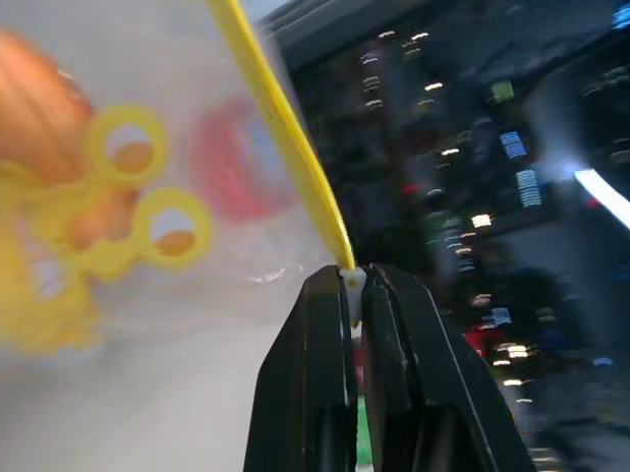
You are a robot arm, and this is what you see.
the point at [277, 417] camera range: 2 in
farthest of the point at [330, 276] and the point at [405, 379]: The point at [330, 276]
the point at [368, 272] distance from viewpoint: 4 in
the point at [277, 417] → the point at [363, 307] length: 1 in
